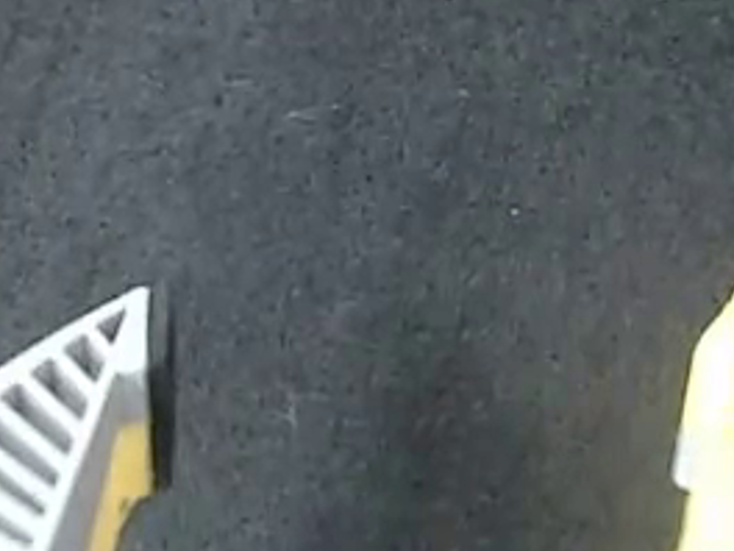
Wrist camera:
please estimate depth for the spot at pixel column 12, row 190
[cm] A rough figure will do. 17
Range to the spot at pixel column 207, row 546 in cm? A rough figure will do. 16
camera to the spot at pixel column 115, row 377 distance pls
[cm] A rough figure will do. 12
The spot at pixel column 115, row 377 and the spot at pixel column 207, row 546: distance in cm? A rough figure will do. 5
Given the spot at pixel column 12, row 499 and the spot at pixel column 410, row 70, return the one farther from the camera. spot at pixel column 410, row 70
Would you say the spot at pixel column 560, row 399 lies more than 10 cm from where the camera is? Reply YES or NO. YES
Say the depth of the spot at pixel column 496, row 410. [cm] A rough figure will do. 17
